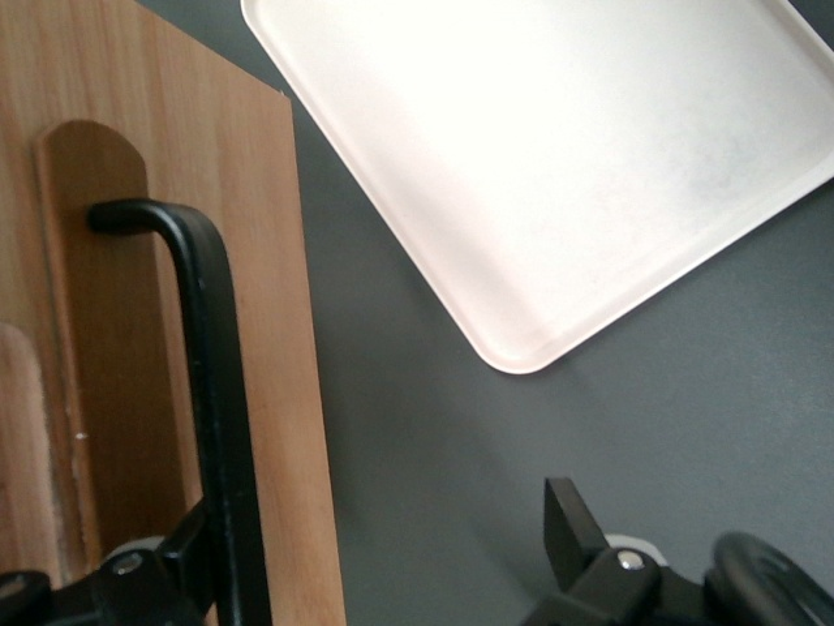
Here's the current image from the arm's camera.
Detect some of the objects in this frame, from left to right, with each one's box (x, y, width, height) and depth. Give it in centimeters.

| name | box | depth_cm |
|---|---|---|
| wooden board with handle | [0, 0, 344, 625] | 18.5 |
| white plastic tray | [242, 0, 592, 373] | 34.4 |

